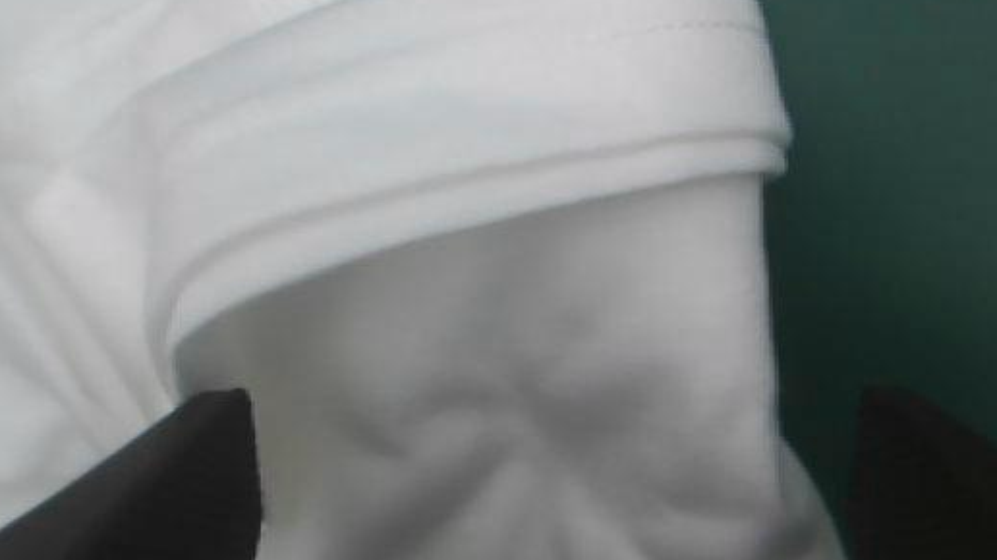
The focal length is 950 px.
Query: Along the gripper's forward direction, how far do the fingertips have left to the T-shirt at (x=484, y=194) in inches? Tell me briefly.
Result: Something like 1.0 inches.
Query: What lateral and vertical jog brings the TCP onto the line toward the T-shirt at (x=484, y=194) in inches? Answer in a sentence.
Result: That's 0.4 inches left and 1.1 inches up.
